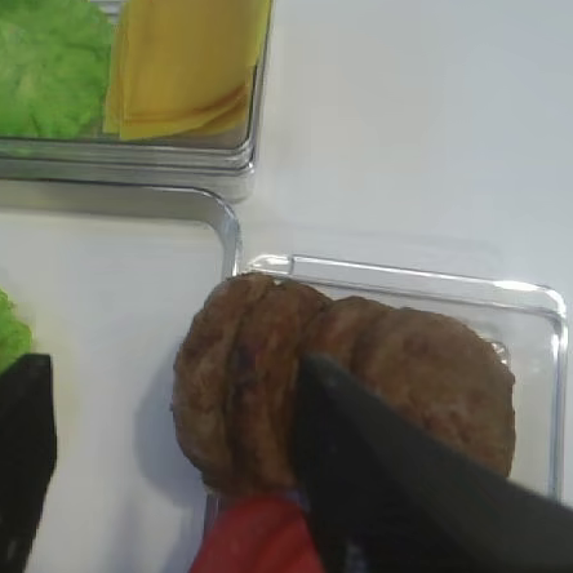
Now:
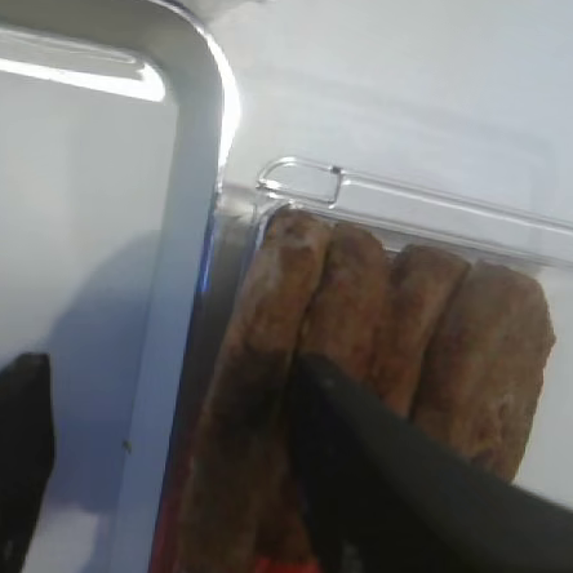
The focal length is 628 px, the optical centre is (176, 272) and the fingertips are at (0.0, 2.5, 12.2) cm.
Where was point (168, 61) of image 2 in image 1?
[213, 223]
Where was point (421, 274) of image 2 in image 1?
[342, 308]
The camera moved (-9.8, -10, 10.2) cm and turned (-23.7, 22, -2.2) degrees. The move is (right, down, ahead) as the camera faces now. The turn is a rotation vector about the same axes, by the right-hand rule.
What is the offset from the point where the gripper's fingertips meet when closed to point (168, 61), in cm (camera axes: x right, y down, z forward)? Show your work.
Match in image 1: (213, 223)
Lens distortion: small
Corrected for the turn = (213, 223) rotated by (23.7, -22, 2.2) degrees = (-44, -83)
Shift in x = -44 - 168 = -212 px
Pixels from centre = -44 - 176 = -220 px
Depth = (focal length × move right - pixels from centre × move ahead) / shift = (628 × (-9.8) - (-220) × 10.2) / (-212) = (-6154.4 - (-2244)) / (-212) = -3910.4 / (-212) = 18.4 cm
Right of the camera = (x - centre x) × depth / focal length = (168 - 176) × 18.4 / 628 = -0.2 cm
Down from the camera = (y - centre y) × depth / focal length = (61 - 272) × 18.4 / 628 = -6.2 cm
From the fingertips = (right, down, depth) - fingertips = (-0.2, -6.2, 18.4) - (0.0, 2.5, 12.2) = (-0.2, -8.7, 6.2) cm
Between the fingers? no
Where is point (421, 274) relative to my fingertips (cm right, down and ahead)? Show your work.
Match in image 1: (342, 308)
Lens distortion: small
Corrected for the turn = (342, 308) rotated by (23.7, -22, 2.2) degrees = (100, 39)
Shift in x = 100 - 421 = -321 px
Pixels from centre = 100 - 176 = -76 px
Depth = (focal length × move right - pixels from centre × move ahead) / shift = (628 × (-9.8) - (-76) × 10.2) / (-321) = (-6154.4 - (-775.2)) / (-321) = -5379.2 / (-321) = 16.8 cm
Right of the camera = (x - centre x) × depth / focal length = (421 - 176) × 16.8 / 628 = 6.6 cm
Down from the camera = (y - centre y) × depth / focal length = (274 - 272) × 16.8 / 628 = 0.1 cm
From the fingertips = (right, down, depth) - fingertips = (6.6, 0.1, 16.8) - (0.0, 2.5, 12.2) = (6.6, -2.4, 4.6) cm
Between the fingers? no
